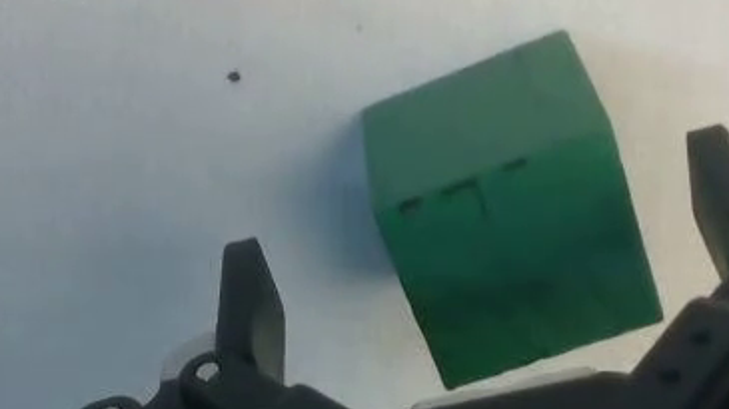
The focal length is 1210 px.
* **width of the green block:** 4.6 cm
* **camera depth of the green block:** 23.2 cm
